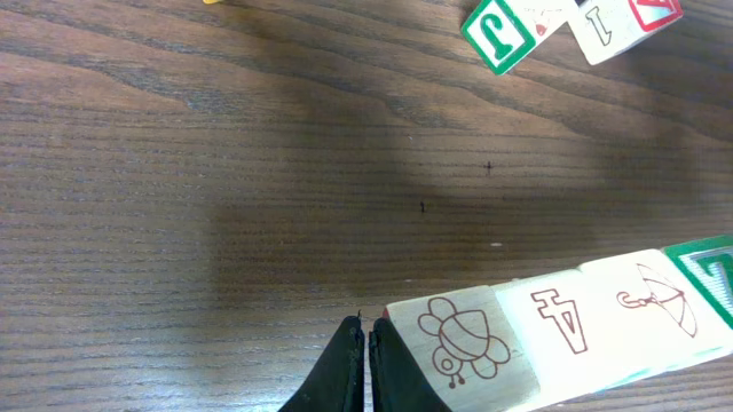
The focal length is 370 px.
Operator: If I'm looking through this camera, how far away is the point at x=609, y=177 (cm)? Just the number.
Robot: 18.7
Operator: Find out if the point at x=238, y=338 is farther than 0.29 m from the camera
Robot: No.
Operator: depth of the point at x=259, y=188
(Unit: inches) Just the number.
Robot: 5.7
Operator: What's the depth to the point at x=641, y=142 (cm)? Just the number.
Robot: 19.5
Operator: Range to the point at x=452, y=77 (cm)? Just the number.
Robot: 17.2
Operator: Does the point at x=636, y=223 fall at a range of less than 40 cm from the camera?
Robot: Yes.
